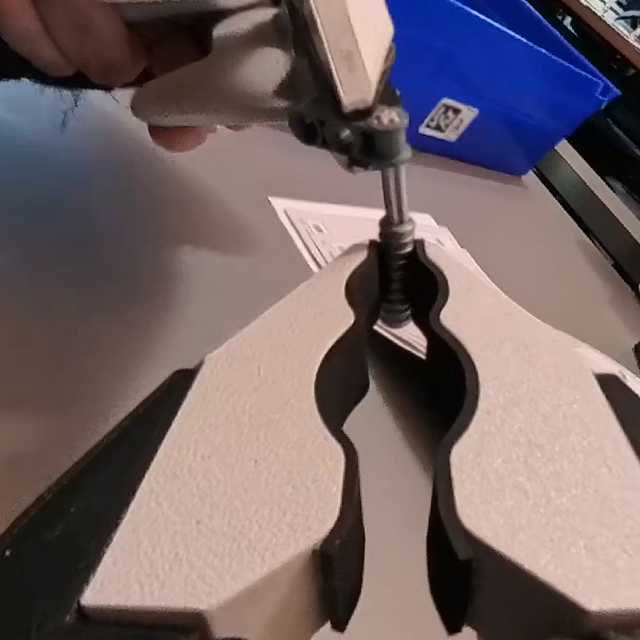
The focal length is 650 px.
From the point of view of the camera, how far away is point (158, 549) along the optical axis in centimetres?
7.2

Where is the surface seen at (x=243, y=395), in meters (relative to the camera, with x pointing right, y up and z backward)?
(-0.010, -0.010, -0.092)

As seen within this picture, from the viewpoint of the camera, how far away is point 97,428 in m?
0.188

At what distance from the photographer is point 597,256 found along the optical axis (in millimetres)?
514

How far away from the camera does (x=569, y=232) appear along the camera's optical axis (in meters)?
0.520

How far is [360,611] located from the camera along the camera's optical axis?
7.43 inches

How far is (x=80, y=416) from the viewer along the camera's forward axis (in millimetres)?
188

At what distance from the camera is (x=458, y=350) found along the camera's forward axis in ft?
0.318

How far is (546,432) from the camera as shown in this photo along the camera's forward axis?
8.1cm

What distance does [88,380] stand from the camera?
197mm
